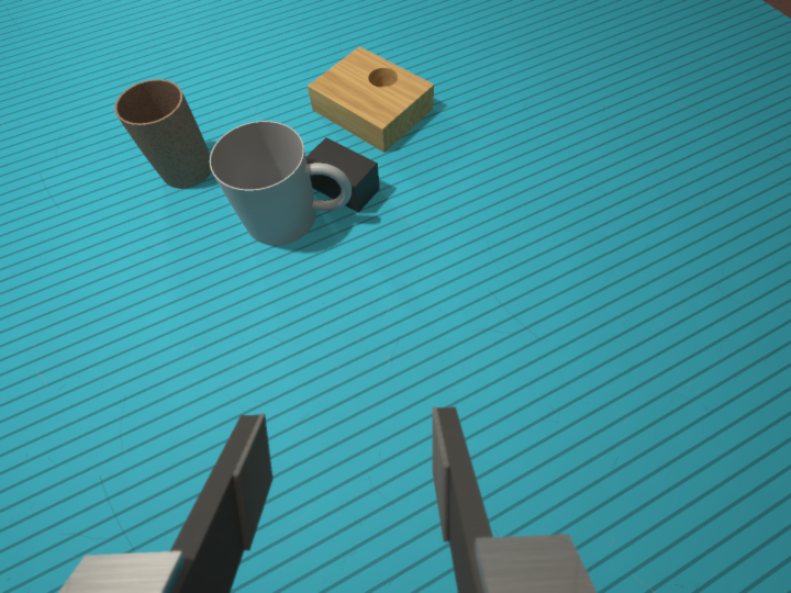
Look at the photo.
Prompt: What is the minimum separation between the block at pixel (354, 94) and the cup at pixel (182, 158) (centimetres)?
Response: 12.9 cm

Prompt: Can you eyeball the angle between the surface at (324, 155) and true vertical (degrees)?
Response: 90°

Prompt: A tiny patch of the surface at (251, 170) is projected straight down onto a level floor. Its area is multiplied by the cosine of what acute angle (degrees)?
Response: 87°

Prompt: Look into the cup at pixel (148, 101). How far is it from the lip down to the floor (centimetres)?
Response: 8.3 cm

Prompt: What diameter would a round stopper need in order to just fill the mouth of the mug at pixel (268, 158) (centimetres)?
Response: 8.1 cm

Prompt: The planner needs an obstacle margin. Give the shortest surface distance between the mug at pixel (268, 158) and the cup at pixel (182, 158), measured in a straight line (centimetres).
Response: 5.8 cm

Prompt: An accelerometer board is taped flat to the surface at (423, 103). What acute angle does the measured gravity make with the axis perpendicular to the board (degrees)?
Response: 90°

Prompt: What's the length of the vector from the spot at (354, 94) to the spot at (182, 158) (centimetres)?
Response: 19.6 cm

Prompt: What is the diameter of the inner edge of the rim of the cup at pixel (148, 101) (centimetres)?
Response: 5.9 cm

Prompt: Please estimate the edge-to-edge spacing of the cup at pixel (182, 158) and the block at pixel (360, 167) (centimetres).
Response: 11.1 cm

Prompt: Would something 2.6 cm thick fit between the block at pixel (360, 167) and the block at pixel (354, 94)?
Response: yes

